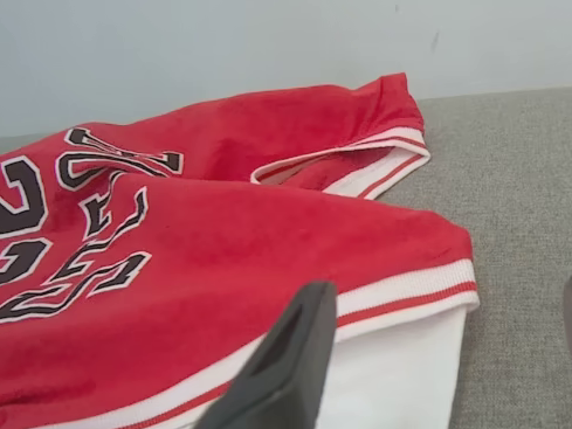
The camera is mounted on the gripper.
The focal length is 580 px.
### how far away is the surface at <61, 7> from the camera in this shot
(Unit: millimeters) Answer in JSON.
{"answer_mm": 707}

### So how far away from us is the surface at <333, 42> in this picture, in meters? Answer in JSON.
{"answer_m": 0.614}

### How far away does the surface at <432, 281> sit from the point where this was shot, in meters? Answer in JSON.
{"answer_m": 0.186}

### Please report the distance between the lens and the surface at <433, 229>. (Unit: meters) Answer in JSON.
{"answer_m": 0.198}

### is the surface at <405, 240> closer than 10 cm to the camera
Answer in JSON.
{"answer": false}

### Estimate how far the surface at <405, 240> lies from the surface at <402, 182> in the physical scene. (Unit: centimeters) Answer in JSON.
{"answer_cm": 10.4}

